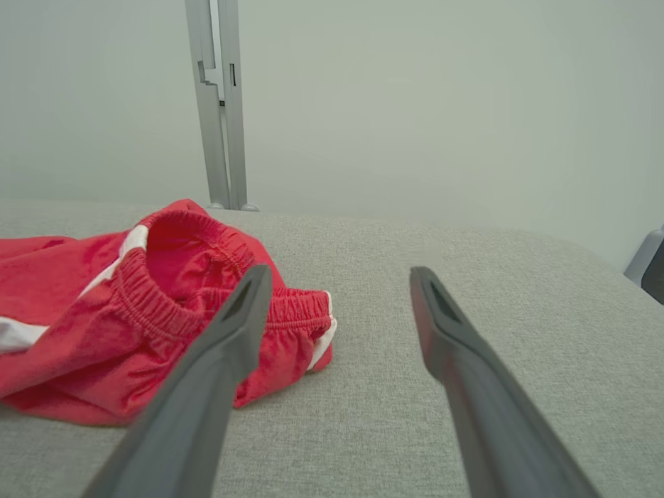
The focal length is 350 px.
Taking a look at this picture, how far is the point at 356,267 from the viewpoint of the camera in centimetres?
33.0

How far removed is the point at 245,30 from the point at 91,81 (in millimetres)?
287

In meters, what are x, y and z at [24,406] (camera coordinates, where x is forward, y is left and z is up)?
(0.181, 0.166, -0.085)

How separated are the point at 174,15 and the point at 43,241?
49.7cm

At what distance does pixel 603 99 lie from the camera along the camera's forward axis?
645mm

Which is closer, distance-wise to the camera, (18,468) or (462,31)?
(18,468)

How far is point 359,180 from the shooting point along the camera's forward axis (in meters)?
0.71

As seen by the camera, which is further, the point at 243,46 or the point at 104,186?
the point at 104,186

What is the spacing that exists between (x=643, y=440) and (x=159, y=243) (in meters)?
0.32

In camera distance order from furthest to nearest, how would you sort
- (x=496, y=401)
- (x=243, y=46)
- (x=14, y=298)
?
(x=243, y=46) > (x=14, y=298) > (x=496, y=401)

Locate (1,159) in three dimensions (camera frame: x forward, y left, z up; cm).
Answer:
(65.4, 64.8, 17.5)

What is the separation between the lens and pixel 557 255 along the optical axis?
406 mm

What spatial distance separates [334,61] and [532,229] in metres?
0.56

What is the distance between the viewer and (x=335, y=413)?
20.4cm

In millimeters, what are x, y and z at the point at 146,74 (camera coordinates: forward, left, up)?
(592, 320, 302)

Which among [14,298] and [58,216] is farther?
[58,216]

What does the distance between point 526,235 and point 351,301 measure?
11.33 inches

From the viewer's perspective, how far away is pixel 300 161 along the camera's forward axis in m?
0.68

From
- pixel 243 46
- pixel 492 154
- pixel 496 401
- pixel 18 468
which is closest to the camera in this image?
pixel 496 401

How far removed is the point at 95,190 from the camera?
0.70m

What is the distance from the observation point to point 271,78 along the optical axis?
23.79 inches

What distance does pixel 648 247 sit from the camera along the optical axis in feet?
2.67

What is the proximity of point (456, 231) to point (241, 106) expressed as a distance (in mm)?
441
